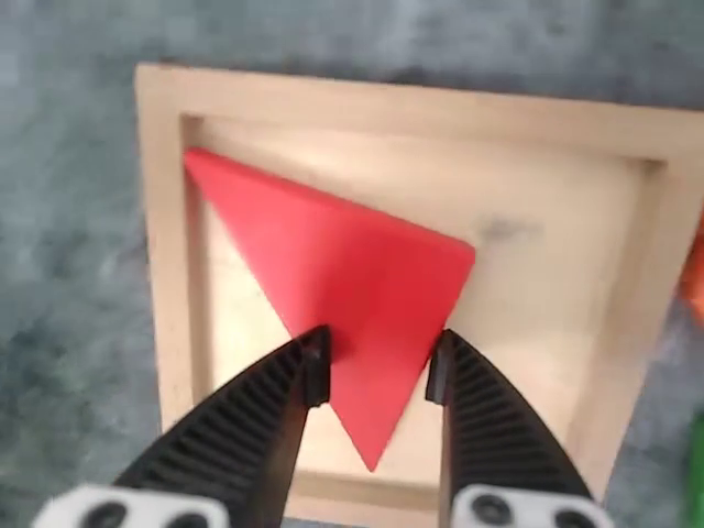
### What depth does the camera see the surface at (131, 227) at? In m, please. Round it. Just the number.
0.12

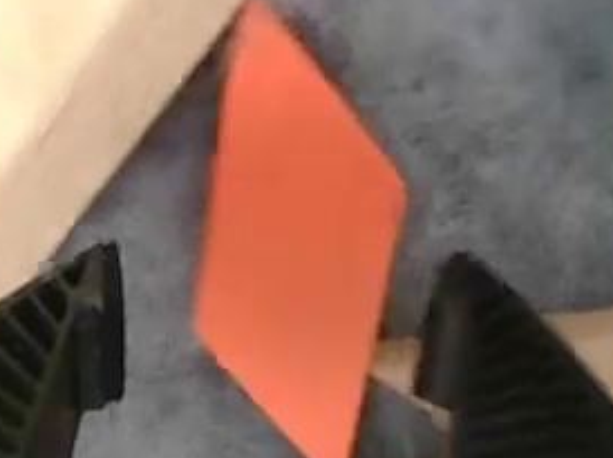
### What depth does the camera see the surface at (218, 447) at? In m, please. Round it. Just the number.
0.16

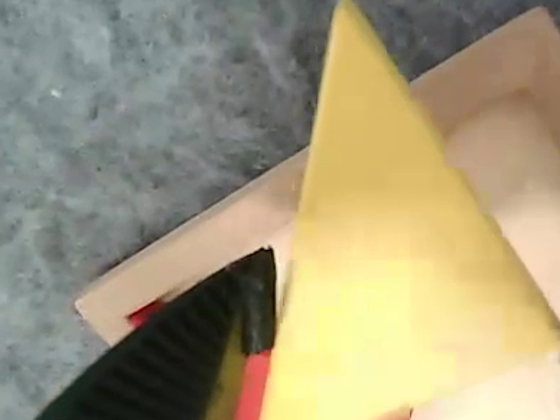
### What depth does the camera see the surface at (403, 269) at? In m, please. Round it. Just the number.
0.11

